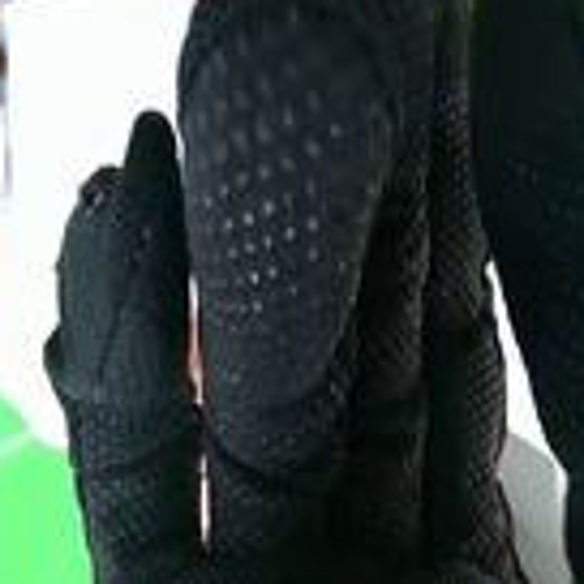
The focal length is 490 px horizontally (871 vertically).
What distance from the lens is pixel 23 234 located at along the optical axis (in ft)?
1.857

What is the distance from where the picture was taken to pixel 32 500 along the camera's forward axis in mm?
1006

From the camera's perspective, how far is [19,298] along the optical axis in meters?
0.583

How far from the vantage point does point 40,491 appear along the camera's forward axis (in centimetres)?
101.3

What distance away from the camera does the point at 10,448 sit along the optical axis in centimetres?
97.9

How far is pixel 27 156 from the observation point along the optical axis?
0.548 m
